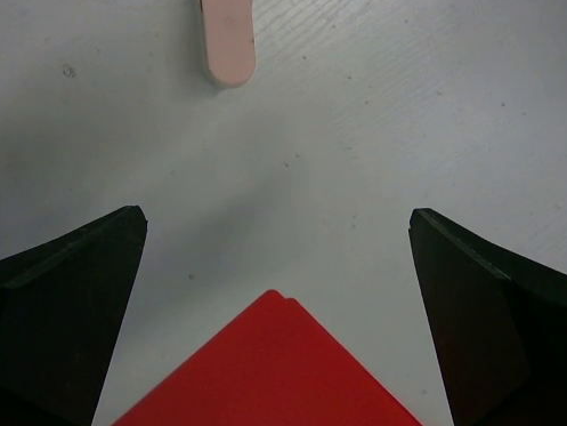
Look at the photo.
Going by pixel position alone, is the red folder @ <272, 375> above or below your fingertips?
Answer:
below
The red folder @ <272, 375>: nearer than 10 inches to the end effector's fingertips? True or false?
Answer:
true
